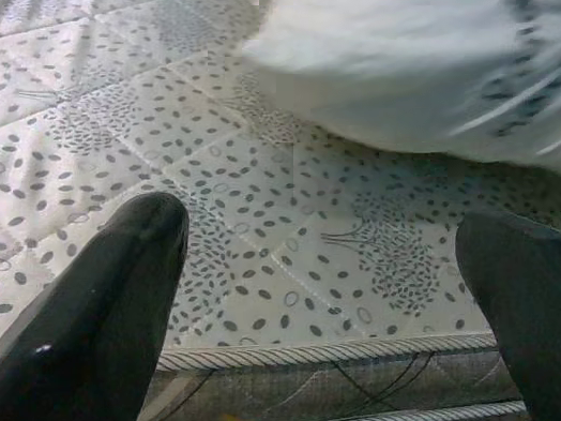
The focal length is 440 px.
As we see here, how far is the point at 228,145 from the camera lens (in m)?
0.349

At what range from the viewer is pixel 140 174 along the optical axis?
12.24 inches

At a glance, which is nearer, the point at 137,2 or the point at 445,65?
the point at 445,65

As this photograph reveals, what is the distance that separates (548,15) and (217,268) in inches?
9.77

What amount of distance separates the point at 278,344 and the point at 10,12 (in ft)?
1.257

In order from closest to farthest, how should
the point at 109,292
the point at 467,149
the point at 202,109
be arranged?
1. the point at 109,292
2. the point at 467,149
3. the point at 202,109

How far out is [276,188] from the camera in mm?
332

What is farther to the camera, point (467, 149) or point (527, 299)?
point (467, 149)

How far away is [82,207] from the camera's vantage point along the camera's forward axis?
284 millimetres

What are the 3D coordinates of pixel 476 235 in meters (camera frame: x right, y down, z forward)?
(0.043, 0.005, 0.094)

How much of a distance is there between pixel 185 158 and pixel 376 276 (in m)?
0.165

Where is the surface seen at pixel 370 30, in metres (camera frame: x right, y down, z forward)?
(0.054, -0.107, 0.254)

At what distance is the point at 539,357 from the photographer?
73 mm

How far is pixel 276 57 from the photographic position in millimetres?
267

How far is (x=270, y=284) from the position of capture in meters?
0.279

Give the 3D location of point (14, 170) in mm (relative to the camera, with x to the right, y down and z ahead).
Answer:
(-174, -26, 291)

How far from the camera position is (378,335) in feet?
0.903

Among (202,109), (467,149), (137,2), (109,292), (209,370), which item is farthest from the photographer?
(137,2)

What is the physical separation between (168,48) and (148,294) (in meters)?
0.388

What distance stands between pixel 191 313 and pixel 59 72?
242 mm

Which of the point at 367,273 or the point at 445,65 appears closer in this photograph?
the point at 445,65

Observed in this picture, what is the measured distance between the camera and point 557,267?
0.229ft

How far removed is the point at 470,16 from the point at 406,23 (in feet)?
0.121
